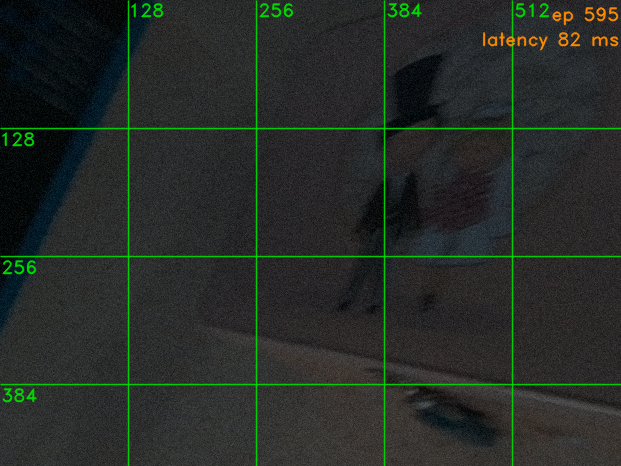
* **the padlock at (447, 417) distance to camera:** 0.28 m.
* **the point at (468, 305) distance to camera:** 0.25 m.
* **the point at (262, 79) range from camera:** 0.59 m.
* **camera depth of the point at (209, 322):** 0.34 m.
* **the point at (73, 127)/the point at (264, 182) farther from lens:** The point at (73, 127).
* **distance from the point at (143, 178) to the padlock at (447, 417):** 0.44 m.
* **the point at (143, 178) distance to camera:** 0.65 m.
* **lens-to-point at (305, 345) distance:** 0.29 m.
